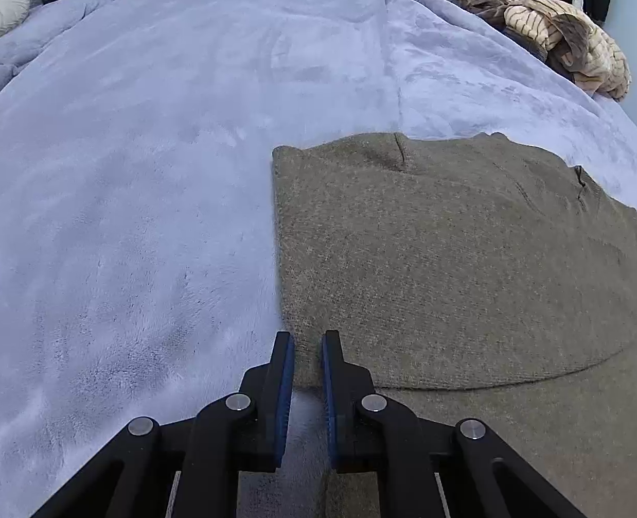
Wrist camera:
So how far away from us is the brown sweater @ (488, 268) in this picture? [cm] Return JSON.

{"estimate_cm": 17.5}

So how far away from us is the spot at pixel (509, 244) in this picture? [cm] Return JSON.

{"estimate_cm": 18.6}

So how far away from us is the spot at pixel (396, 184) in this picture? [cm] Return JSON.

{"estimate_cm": 19.8}

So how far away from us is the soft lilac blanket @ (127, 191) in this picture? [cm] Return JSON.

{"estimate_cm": 17.5}

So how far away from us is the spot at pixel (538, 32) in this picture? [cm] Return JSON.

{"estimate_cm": 40.0}

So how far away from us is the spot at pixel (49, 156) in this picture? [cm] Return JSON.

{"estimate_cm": 17.5}

